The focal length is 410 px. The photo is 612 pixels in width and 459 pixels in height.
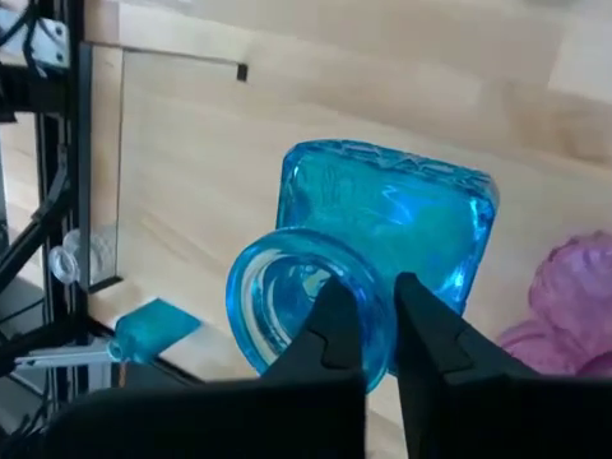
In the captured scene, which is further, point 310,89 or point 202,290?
point 310,89

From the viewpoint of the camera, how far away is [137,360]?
0.504 metres

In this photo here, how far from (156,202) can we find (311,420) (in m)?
0.330

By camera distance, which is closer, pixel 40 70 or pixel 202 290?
pixel 202 290

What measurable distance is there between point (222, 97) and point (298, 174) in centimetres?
18.8

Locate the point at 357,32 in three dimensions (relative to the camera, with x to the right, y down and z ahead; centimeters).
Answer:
(4.8, -18.0, 37.1)

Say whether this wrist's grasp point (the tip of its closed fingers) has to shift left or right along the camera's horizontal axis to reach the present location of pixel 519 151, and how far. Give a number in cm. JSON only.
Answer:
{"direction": "right", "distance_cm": 16.1}

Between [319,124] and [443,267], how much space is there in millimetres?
167

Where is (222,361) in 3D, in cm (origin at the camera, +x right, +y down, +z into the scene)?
(-11.3, 18.1, 57.5)

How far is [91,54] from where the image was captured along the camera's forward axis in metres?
0.296

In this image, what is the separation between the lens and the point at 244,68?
437 mm

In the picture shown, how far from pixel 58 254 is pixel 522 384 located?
0.569 meters

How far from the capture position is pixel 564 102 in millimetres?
309

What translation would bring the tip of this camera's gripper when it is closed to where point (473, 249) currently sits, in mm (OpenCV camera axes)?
(26, -12, 0)

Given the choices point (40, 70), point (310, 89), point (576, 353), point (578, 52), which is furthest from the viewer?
point (40, 70)

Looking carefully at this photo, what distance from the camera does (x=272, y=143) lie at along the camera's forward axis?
27.5 centimetres

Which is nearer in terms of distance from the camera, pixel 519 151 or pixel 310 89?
pixel 519 151

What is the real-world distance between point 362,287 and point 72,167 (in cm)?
59.3

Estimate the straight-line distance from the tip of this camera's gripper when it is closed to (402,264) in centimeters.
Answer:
1.1

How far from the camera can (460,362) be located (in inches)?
2.35

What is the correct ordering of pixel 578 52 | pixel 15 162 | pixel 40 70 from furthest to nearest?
pixel 15 162, pixel 40 70, pixel 578 52

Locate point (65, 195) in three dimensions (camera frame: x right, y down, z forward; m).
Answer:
(-0.325, -0.046, 0.583)

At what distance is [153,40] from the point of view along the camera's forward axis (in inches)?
19.06

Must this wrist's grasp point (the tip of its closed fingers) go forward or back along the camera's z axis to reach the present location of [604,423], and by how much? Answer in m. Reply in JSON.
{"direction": "back", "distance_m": 0.075}

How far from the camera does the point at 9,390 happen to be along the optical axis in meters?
2.507

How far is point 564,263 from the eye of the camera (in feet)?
0.570

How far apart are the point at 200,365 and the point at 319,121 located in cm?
45.8
